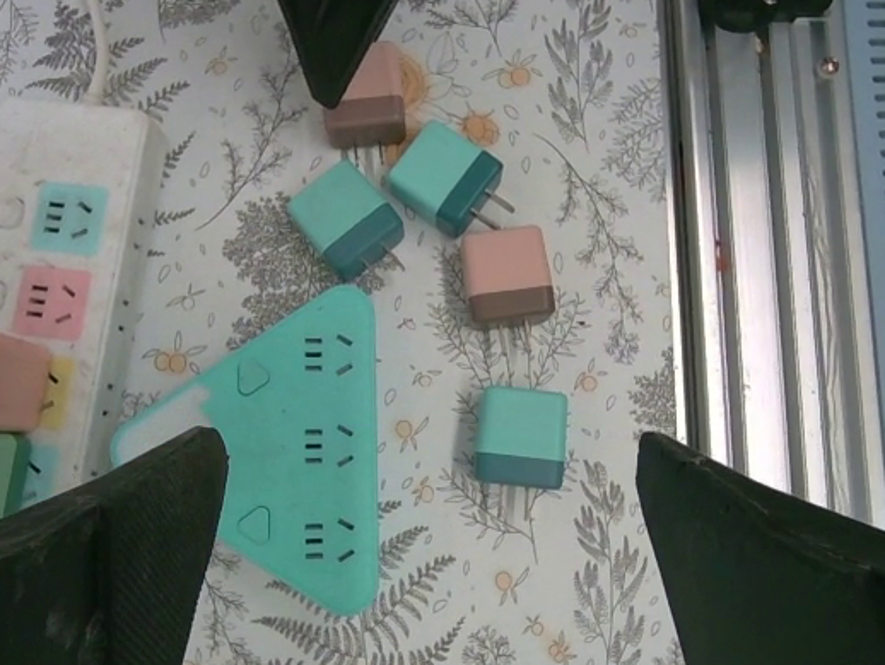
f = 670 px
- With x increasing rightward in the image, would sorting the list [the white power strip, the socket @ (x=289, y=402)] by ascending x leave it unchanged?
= yes
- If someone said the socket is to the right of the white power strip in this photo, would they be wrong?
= no
